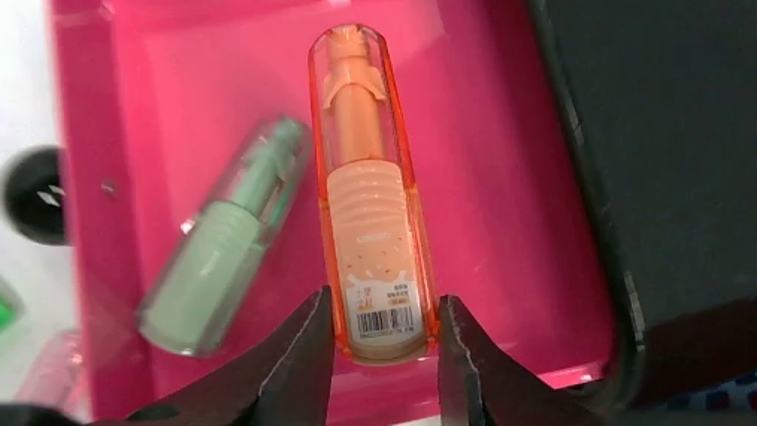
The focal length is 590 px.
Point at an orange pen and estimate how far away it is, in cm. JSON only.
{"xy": [369, 190], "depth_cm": 13.9}
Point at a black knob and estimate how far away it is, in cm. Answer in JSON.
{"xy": [35, 193], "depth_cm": 16.4}
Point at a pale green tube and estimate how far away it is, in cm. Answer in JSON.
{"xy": [224, 242], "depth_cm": 17.9}
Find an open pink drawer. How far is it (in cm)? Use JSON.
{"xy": [82, 100], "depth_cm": 16.7}
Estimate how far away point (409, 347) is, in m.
0.14
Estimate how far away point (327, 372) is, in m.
0.12
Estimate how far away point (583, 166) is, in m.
0.16
